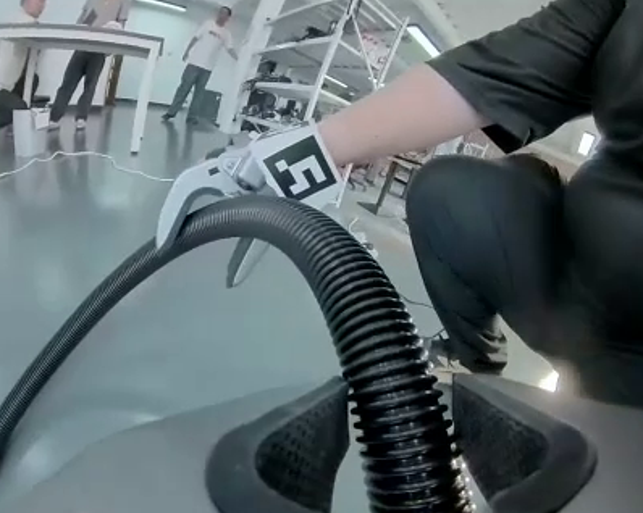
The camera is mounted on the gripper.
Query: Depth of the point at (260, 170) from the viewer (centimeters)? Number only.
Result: 23.5
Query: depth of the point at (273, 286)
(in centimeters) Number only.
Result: 73.7
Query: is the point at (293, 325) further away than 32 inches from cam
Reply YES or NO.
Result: NO
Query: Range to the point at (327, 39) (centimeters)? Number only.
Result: 161.3
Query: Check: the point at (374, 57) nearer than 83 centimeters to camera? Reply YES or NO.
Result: NO
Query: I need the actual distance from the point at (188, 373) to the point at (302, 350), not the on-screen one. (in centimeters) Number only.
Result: 24.4
